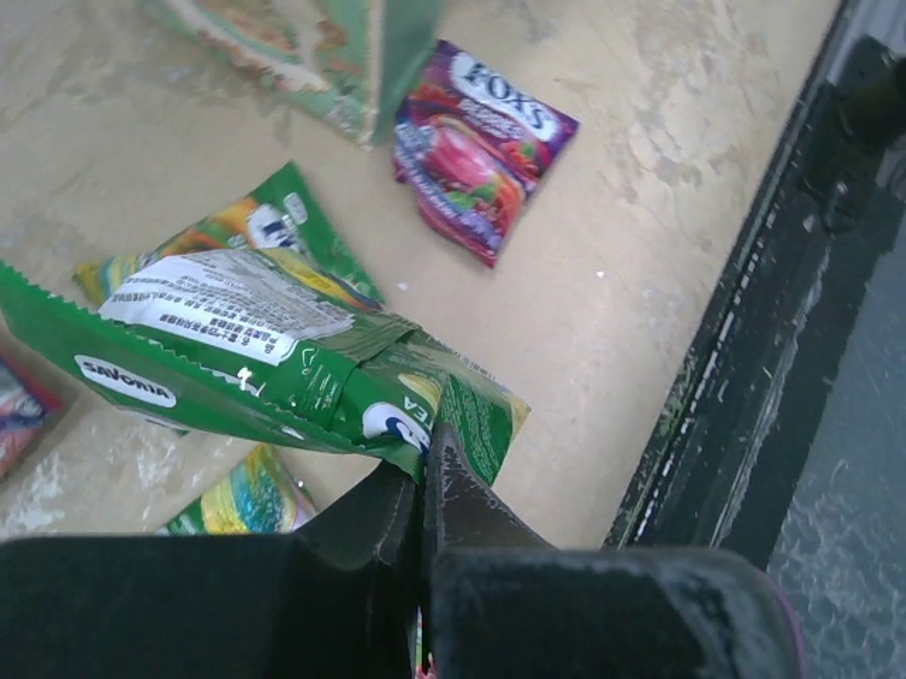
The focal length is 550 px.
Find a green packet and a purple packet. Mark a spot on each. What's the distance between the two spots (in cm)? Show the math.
Green packet: pixel (234, 343), depth ≈ 12.6 cm
Purple packet: pixel (479, 142), depth ≈ 41.5 cm
Offset across the image ≈ 16.6 cm
Depth offset = 41.5 − 12.6 = 28.9 cm
Distance = √(offset across the image² + depth offset²) = √(16.6² + 28.9²) = 33.3 cm
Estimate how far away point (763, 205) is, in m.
0.503
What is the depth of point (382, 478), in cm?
10.5
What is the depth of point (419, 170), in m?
0.398
